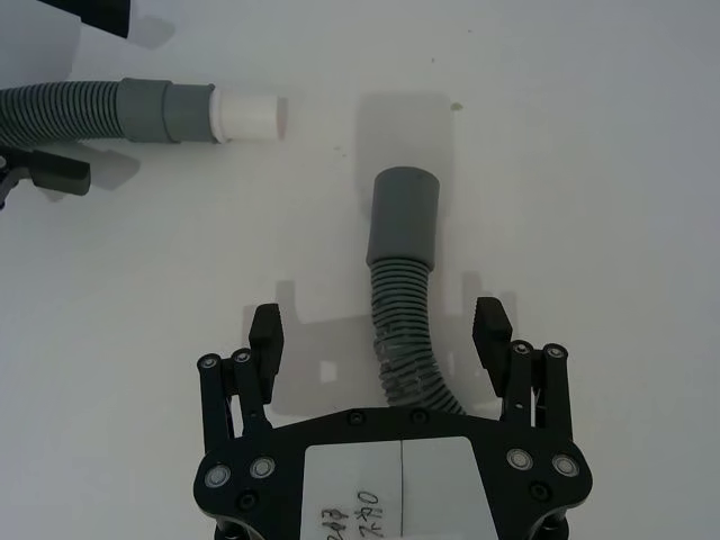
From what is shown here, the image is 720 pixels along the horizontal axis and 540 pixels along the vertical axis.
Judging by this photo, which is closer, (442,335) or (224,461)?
(224,461)

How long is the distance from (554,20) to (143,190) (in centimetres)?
24.8

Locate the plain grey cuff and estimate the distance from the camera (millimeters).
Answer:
(405, 215), 192 millimeters

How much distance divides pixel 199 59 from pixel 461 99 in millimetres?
147

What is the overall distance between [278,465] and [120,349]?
0.430ft

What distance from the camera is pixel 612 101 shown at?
23.9cm

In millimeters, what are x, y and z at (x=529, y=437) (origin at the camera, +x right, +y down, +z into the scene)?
(42, 42, 112)

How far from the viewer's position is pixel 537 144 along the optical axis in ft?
0.760

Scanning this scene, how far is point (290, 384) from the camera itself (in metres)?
0.196

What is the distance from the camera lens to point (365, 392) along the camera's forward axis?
0.637ft

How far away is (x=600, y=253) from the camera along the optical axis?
213 mm

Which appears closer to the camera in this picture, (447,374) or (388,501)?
(388,501)

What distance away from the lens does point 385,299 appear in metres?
0.182

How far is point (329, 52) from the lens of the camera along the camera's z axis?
0.812ft

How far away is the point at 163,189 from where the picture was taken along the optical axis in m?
0.221

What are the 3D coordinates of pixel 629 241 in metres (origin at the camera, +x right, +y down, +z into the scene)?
(0.131, -0.014, 0.215)

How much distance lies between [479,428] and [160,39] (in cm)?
26.1
